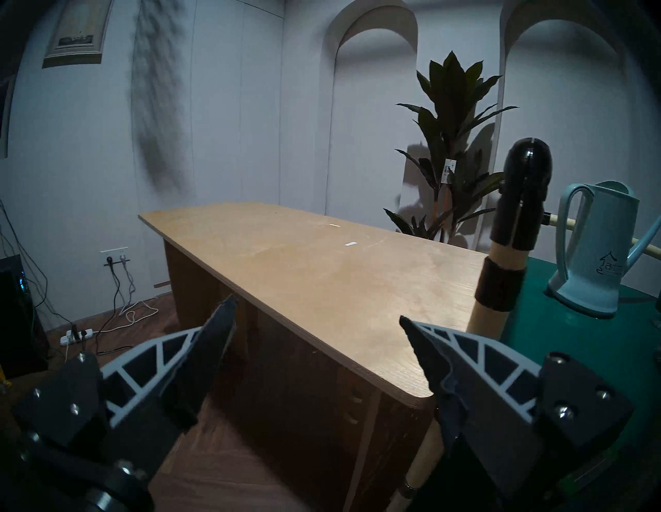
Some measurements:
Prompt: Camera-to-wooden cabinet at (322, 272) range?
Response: It's roughly 51.9 centimetres from the lens.

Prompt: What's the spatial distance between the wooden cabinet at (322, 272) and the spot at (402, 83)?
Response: Estimated: 175.6 centimetres.

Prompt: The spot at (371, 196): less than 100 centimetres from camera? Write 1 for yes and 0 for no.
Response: 0

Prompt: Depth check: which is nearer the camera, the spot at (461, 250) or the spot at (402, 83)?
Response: The nearer one is the spot at (461, 250).

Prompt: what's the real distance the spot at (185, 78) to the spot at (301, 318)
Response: About 199.3 centimetres, straight-line.

